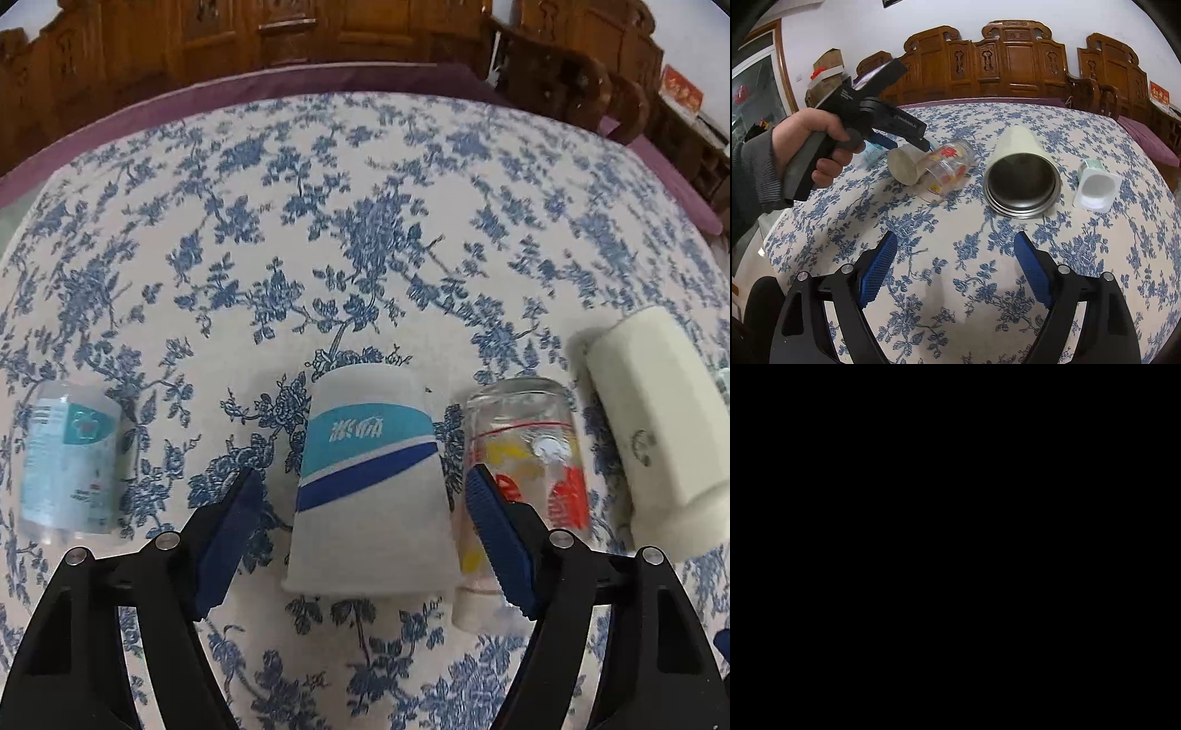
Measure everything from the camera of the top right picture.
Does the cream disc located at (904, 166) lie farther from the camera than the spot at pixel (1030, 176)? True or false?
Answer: true
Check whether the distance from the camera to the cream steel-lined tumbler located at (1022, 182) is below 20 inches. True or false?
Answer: true
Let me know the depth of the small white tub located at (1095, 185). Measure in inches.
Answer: 6.8 inches
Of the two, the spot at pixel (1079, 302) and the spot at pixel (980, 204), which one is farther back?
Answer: the spot at pixel (980, 204)
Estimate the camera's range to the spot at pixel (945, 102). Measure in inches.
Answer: 45.2 inches
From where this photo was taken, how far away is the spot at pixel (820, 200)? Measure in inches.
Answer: 12.3 inches
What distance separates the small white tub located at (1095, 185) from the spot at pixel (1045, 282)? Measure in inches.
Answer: 7.1 inches
